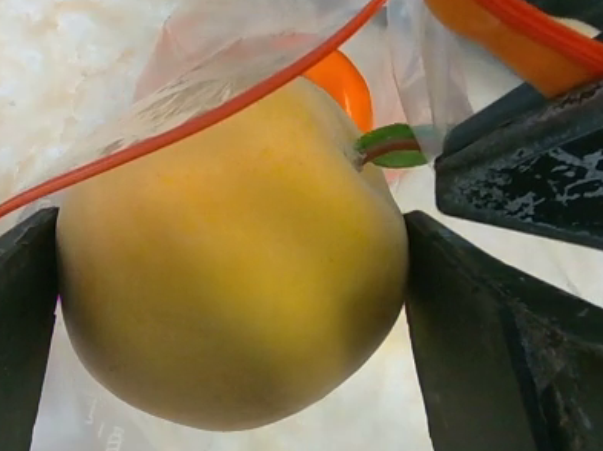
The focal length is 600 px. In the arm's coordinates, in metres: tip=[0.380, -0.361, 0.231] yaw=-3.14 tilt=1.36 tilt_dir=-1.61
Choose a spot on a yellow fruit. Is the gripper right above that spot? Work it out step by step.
Yellow fruit: pixel (230, 241)
Spot straight below the gripper: (234, 226)
Error right in the picture: about -0.007 m
Error up in the picture: about -0.018 m
Picture right, in the arm's axes = (cos(yaw), sin(yaw)) = (cos(-3.14), sin(-3.14)) = (-1.000, -0.002)
Picture up, in the arm's axes = (-sin(yaw), cos(yaw)) = (0.002, -1.000)
Move = error right * picture right + error up * picture up = -0.007 * (-1.000, -0.002) + (-0.018) * (0.002, -1.000) = (0.007, 0.018) m
Goal = tip + move = (0.380, -0.361) + (0.007, 0.018) = (0.387, -0.343) m
Length of the move = sqrt(0.007^2 + 0.018^2) = 0.019 m
Lined up (within 0.02 m)? 0.019 < 0.02, so yes
